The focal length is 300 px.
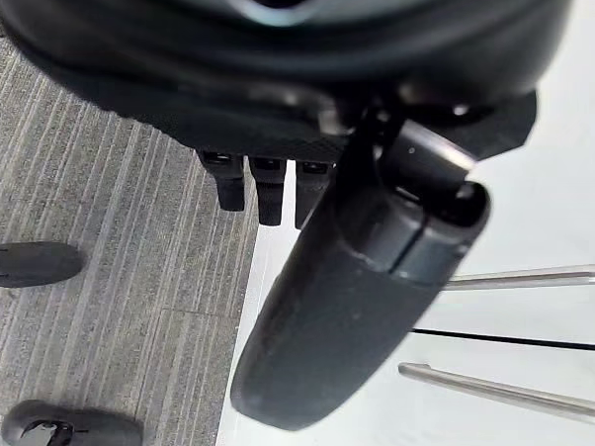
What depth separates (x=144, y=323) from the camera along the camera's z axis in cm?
59.3

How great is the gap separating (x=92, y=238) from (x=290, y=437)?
1.606ft

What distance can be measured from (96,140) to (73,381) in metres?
0.44

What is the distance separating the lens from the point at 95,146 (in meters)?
0.61

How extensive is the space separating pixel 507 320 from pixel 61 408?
67.2 cm

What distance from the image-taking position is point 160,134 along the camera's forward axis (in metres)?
0.67

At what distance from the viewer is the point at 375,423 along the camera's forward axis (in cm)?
23.8

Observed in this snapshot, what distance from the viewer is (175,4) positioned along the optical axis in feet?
0.15

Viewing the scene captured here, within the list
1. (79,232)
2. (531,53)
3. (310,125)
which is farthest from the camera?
(79,232)

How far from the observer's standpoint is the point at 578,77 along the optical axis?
16.7 centimetres

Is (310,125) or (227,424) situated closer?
(310,125)

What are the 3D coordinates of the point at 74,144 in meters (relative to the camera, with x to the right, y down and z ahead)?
(-0.415, -0.145, 0.598)

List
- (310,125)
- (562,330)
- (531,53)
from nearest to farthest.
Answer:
1. (531,53)
2. (310,125)
3. (562,330)

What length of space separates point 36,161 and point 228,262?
38.4 cm

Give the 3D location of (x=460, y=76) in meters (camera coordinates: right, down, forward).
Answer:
(0.025, -0.023, 0.046)

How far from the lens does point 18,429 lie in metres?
0.48

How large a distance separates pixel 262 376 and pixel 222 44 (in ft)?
0.23

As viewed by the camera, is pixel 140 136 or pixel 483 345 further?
pixel 140 136

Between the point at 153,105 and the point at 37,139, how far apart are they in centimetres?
68.4

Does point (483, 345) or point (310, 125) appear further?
point (483, 345)

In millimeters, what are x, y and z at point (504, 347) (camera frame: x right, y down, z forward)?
(117, 71, 160)

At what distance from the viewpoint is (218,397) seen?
62.8 cm

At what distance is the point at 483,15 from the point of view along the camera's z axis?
38 millimetres
